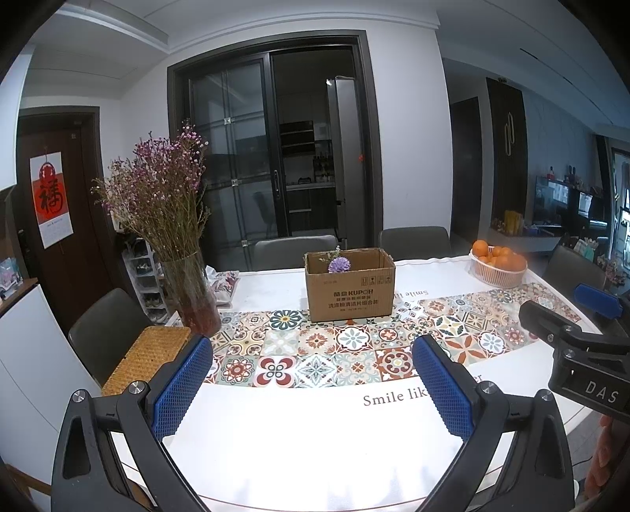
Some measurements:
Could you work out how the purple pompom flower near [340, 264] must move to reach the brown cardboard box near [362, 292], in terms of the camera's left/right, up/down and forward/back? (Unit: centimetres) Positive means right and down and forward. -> 5.4, 7.4, -3.7
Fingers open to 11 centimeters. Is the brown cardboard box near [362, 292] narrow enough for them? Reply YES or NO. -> NO
